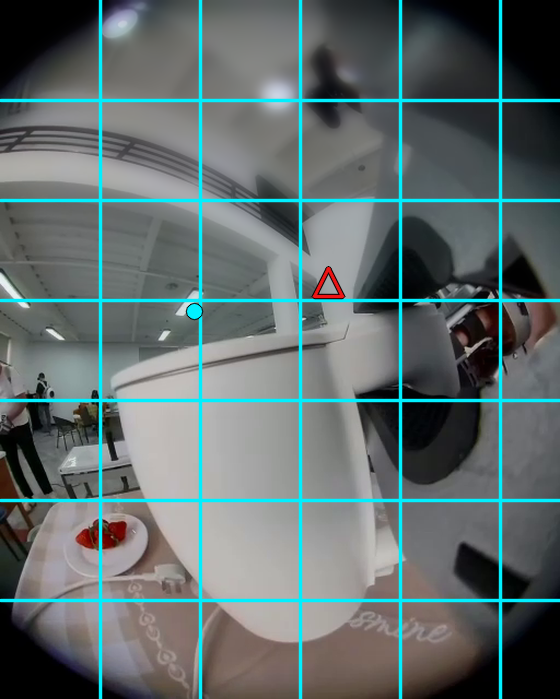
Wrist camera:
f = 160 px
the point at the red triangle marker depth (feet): 8.6
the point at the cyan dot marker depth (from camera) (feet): 12.8
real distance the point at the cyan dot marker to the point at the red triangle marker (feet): 10.7
